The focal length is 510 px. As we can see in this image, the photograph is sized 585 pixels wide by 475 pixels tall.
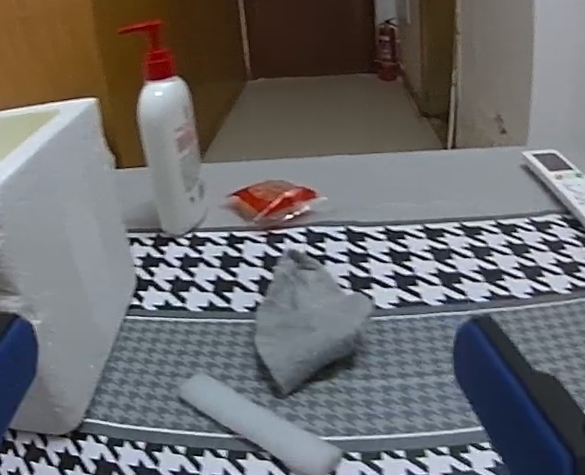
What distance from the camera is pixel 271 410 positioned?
0.281 metres

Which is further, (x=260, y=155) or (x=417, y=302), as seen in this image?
(x=260, y=155)

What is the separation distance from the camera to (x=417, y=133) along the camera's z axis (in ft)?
8.655

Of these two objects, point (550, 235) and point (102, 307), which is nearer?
point (102, 307)

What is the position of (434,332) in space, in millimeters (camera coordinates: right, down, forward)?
(99, 67, 336)

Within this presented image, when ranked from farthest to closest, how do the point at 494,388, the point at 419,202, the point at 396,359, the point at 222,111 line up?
the point at 222,111
the point at 419,202
the point at 396,359
the point at 494,388

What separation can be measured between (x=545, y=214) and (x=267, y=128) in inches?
100.08

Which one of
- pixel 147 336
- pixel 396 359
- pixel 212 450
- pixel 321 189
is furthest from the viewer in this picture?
pixel 321 189

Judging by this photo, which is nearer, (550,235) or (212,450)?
(212,450)

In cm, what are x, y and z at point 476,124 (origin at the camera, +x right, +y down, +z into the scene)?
(72.3, -41.8, 183.3)

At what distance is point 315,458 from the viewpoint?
248 mm

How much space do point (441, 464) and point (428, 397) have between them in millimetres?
50

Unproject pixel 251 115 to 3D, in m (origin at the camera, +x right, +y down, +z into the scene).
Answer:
(-0.252, -0.771, 3.103)

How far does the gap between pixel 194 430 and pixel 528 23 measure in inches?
52.91

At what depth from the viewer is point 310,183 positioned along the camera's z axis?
0.545 m

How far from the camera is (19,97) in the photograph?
1462 mm

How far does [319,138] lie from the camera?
267.7cm

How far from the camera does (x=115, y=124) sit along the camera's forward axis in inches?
59.57

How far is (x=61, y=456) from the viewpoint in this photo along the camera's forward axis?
0.258 metres

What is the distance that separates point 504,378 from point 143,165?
176.5cm

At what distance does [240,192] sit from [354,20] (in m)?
3.498

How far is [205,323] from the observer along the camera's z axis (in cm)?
36.2

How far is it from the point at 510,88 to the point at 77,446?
151.7 cm
